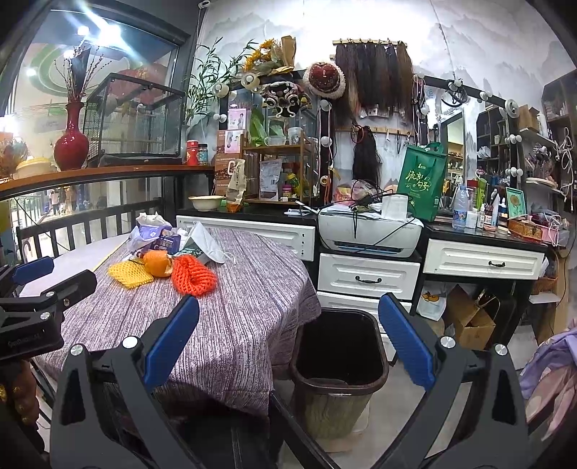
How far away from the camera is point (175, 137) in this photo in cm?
127.1

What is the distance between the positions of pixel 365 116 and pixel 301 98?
374mm

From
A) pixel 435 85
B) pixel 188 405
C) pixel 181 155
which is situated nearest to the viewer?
pixel 188 405

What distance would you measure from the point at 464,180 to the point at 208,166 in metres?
1.659

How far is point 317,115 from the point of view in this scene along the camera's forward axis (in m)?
1.136

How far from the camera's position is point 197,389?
193 mm

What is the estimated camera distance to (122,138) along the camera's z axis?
3.387 ft

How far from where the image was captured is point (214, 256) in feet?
1.576

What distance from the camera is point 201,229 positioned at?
473 millimetres

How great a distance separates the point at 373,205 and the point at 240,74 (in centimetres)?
122.8

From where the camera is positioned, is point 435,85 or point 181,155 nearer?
point 435,85

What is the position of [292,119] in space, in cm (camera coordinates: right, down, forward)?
(1.5, -66.7, 118.4)

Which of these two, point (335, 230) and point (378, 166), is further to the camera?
point (378, 166)

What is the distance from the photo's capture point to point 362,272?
0.871m

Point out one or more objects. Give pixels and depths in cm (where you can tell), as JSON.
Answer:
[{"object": "orange net", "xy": [193, 275]}, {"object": "dark bin", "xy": [338, 364], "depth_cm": 63.4}, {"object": "green bag", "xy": [419, 180], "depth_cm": 81.3}]

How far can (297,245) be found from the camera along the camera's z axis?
0.930m

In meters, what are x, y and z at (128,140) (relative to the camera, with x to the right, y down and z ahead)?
(-1.079, -0.626, 1.099)

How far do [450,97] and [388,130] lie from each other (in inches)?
19.90
